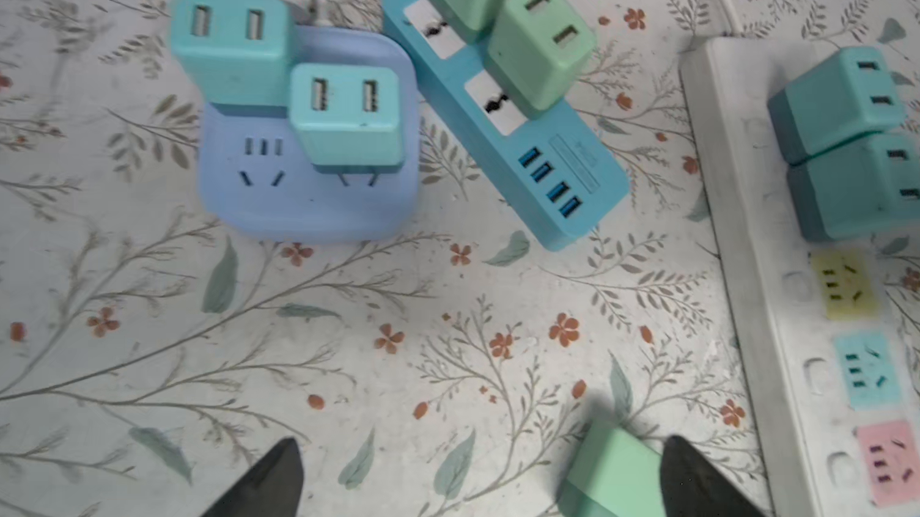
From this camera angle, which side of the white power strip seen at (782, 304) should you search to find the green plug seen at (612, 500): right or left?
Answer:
left
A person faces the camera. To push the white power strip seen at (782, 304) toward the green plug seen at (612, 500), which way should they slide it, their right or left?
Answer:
right
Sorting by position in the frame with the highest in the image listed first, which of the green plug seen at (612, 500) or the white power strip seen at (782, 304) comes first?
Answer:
the white power strip
